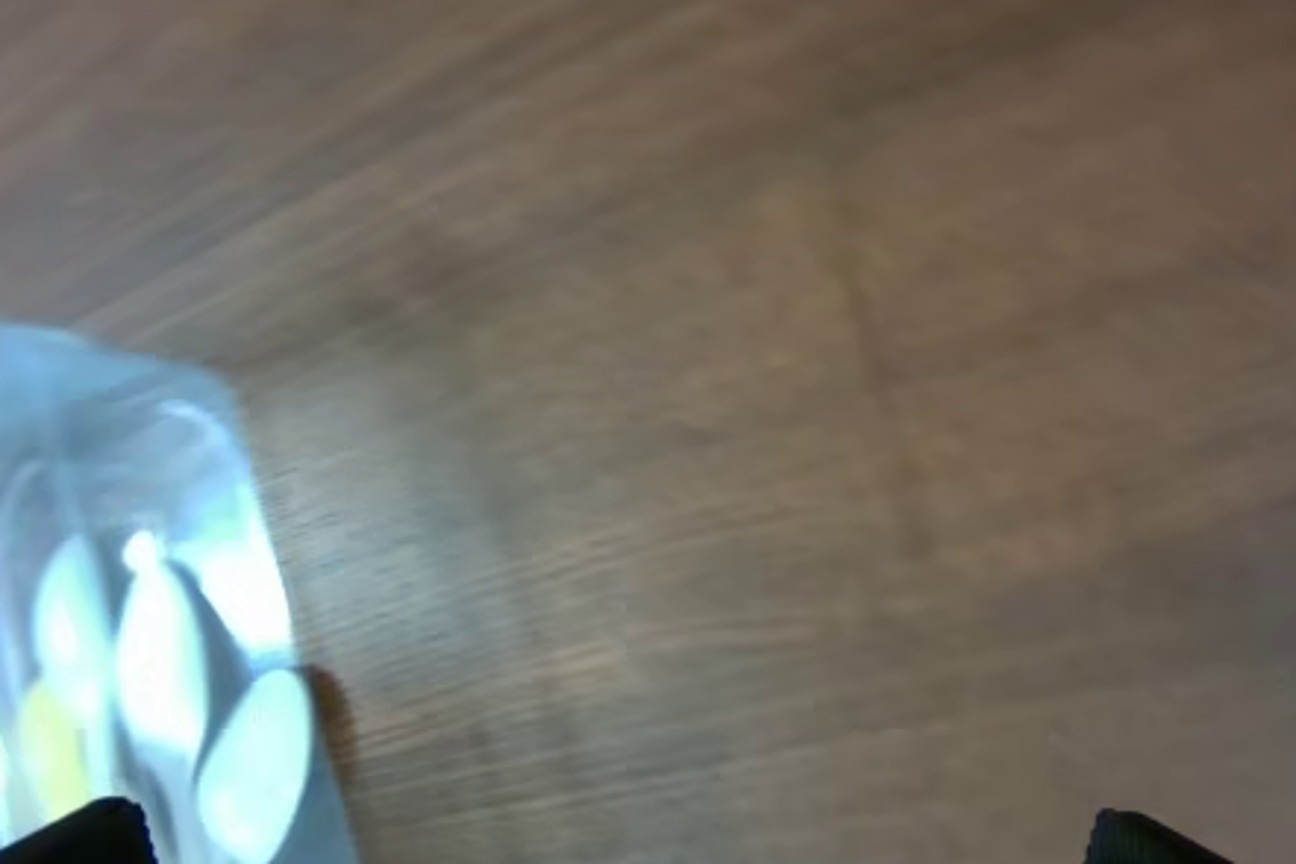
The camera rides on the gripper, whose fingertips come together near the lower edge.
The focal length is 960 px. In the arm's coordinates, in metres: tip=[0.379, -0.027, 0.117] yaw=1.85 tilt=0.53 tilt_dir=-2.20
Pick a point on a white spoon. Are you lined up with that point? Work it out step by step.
White spoon: at (257, 765)
Going straight down, the gripper lands at: (809, 647)
Error right in the picture ≈ -0.154 m
Error up in the picture ≈ -0.043 m
Picture right, in the arm's axes = (cos(yaw), sin(yaw)) = (cos(1.85), sin(1.85)) = (-0.276, 0.961)
Picture up, in the arm's axes = (-sin(yaw), cos(yaw)) = (-0.961, -0.276)
Move = error right × picture right + error up × picture up = -0.154 × (-0.276, 0.961) + (-0.043) × (-0.961, -0.276) = (0.084, -0.136) m
Goal = tip + move = (0.379, -0.027) + (0.084, -0.136) = (0.463, -0.163) m
Length of the move = √(0.084² + (-0.136)²) = 0.160 m
Lined up (within 0.02 m)? 0.160 ≥ 0.02, so no
